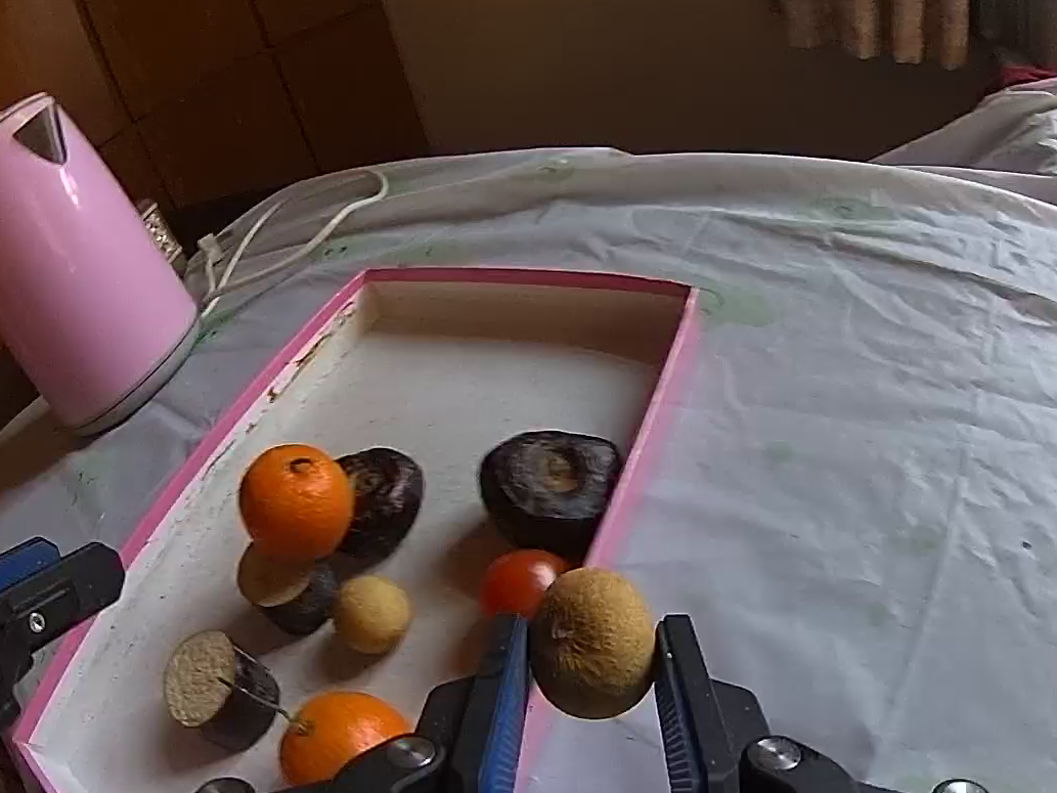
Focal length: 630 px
The pink tray at 663,393 is the target; the vertical direction the brown kiwi needs to travel in the image is up.
In image terms, the vertical direction the cherry tomato at 523,579 must move to reach the pink tray at 663,393 is up.
depth from camera, the pink tray at 663,393 vs the brown kiwi: farther
Compared with the cherry tomato at 523,579, the brown kiwi is, in distance from the camera, closer.
